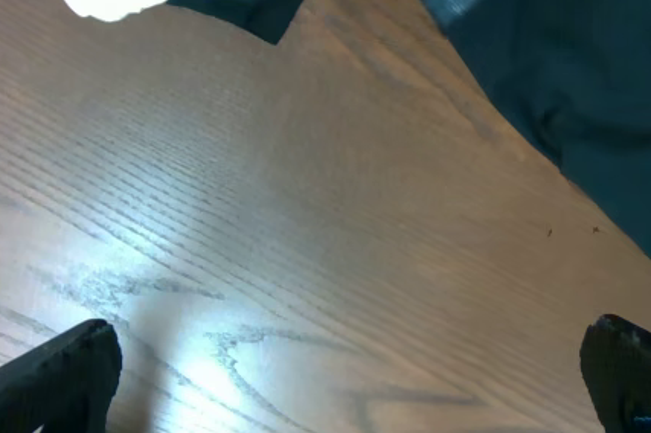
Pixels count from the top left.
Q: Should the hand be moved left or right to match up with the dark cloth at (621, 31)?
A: right
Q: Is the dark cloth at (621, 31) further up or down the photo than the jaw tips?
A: up
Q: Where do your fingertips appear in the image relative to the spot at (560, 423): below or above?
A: above
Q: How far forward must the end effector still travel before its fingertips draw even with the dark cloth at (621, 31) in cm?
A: 29.0 cm
